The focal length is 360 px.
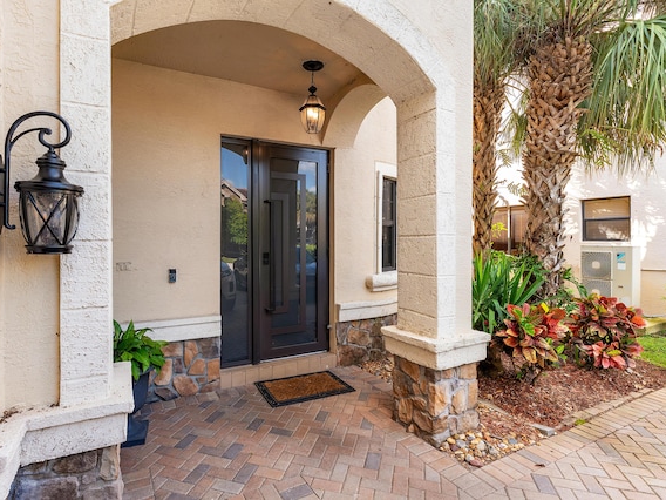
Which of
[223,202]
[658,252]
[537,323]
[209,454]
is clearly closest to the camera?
[209,454]

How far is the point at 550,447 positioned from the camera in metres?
2.78

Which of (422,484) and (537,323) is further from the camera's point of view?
(537,323)

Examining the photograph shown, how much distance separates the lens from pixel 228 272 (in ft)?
13.7

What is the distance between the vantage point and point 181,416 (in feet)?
10.9

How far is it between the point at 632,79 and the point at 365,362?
13.8ft

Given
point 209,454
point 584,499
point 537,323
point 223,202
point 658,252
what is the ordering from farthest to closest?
point 658,252 > point 223,202 > point 537,323 > point 209,454 > point 584,499

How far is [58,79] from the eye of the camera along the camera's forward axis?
1.65m

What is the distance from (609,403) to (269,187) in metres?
4.14

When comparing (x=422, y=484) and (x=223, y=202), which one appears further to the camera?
(x=223, y=202)

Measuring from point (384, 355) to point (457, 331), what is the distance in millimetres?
2272

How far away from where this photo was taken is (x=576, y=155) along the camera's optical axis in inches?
170

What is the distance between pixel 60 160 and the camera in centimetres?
153

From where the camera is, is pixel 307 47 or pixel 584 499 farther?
pixel 307 47

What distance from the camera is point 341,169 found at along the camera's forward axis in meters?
4.76

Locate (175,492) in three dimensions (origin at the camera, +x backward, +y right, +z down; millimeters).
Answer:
(-2245, -987, 1513)

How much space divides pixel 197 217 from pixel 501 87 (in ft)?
13.6

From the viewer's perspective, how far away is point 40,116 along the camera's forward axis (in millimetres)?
1623

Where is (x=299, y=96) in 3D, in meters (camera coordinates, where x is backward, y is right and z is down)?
(-4.50, -0.42, -1.90)

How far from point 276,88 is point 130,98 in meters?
1.58

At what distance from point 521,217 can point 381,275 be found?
6796mm

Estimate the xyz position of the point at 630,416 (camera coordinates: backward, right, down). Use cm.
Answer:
(-329, 264, 148)

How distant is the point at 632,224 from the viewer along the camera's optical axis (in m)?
7.79
